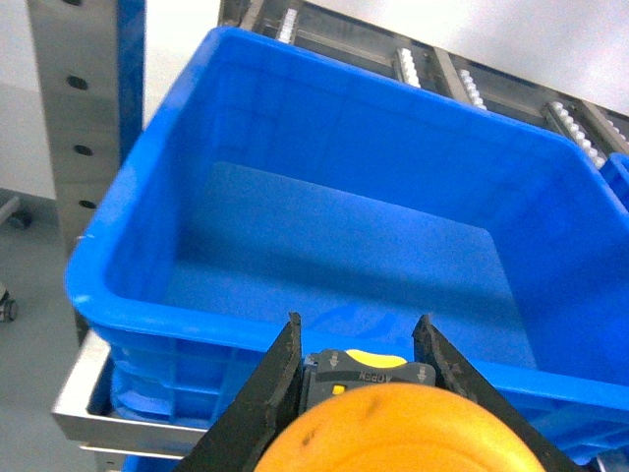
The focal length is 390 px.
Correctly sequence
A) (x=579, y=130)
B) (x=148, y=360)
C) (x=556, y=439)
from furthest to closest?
(x=579, y=130) → (x=556, y=439) → (x=148, y=360)

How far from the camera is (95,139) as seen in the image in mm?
282

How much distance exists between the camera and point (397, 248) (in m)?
0.484

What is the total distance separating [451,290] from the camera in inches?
18.54

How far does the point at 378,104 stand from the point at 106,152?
26.6 centimetres

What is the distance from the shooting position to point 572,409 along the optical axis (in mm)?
247

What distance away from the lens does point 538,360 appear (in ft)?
1.460

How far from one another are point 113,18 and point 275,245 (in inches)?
9.83

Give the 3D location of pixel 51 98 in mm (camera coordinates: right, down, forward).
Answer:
(-180, -99, 261)

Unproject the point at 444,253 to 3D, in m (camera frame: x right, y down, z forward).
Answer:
(0.156, 0.007, 0.504)

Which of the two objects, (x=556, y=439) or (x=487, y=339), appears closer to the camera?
(x=556, y=439)

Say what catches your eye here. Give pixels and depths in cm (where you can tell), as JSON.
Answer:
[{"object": "blue box", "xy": [198, 312]}, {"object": "yellow button", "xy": [392, 429], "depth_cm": 6.4}]

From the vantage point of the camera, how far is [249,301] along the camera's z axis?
1.245 ft

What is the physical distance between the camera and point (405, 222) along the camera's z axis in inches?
20.19

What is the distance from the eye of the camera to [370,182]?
49.6 centimetres

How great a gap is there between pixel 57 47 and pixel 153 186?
101 mm

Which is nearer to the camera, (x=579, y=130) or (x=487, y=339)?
(x=487, y=339)

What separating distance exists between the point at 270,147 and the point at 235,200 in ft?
0.242
